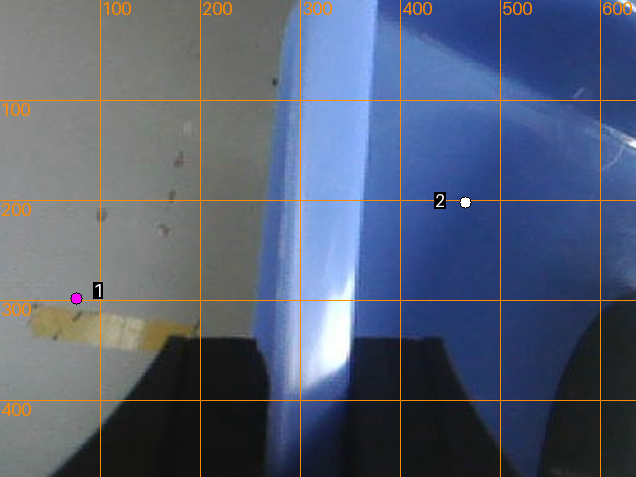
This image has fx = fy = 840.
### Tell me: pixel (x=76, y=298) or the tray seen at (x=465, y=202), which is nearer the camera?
The tray seen at (x=465, y=202).

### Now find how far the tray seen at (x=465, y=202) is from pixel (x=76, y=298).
About 900 millimetres.

